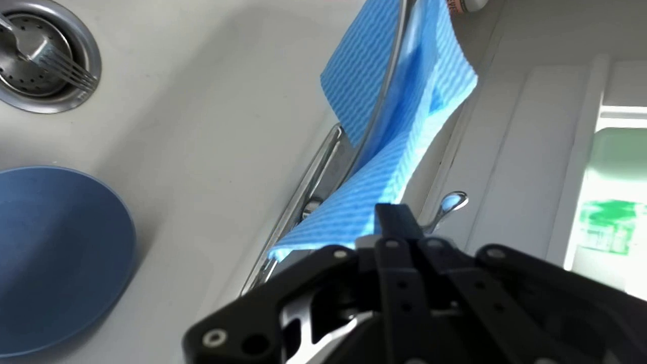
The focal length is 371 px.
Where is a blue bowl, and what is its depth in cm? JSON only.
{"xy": [61, 252], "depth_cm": 39.0}
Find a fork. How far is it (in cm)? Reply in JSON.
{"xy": [57, 63], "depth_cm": 38.7}
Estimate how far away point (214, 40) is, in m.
0.51
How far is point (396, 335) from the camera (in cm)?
7.7
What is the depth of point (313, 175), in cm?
42.3
